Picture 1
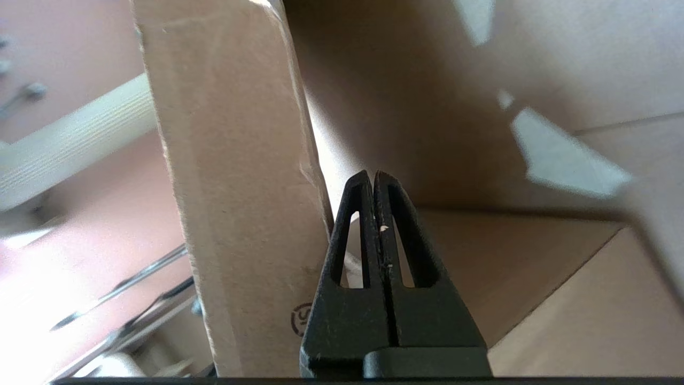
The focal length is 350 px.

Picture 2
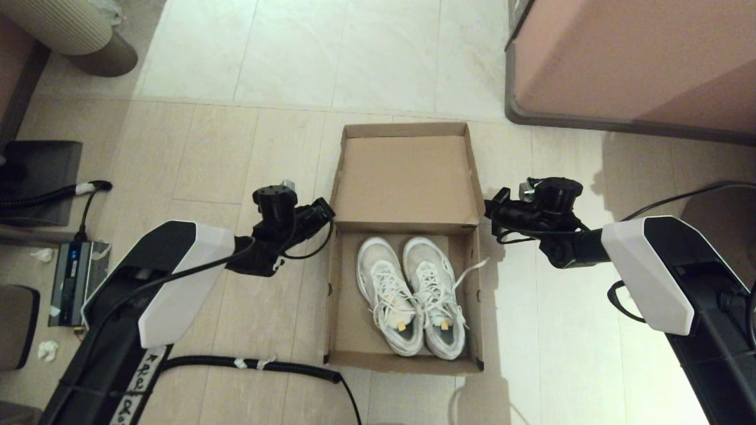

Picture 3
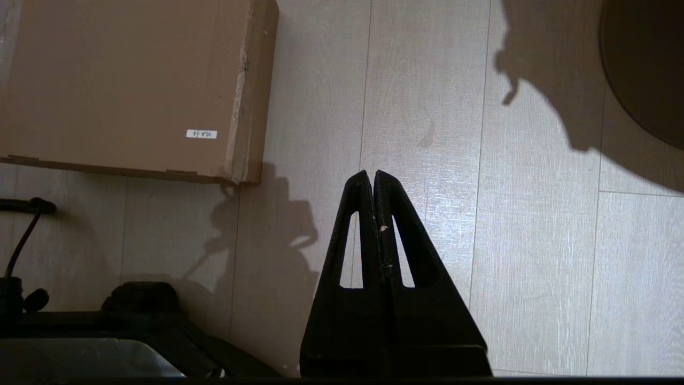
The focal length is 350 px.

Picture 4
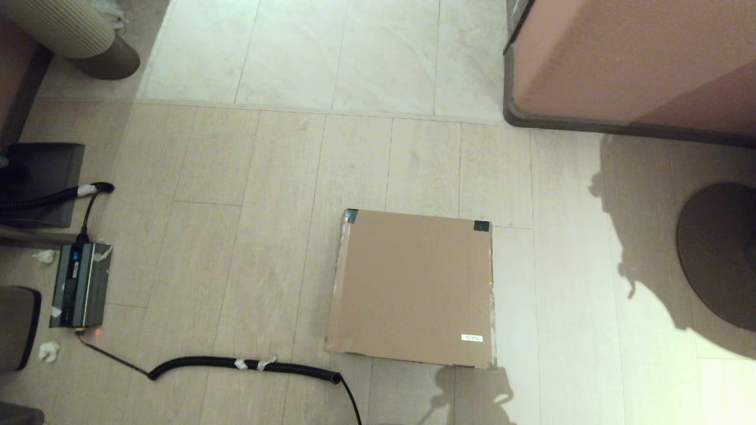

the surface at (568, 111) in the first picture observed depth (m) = 0.156
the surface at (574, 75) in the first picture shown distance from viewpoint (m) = 0.145
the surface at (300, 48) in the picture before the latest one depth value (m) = 0.554
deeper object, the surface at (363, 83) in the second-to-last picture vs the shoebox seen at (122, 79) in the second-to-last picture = surface at (363, 83) in the second-to-last picture
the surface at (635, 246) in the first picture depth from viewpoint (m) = 0.155
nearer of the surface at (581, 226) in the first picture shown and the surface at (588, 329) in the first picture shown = surface at (588, 329) in the first picture shown
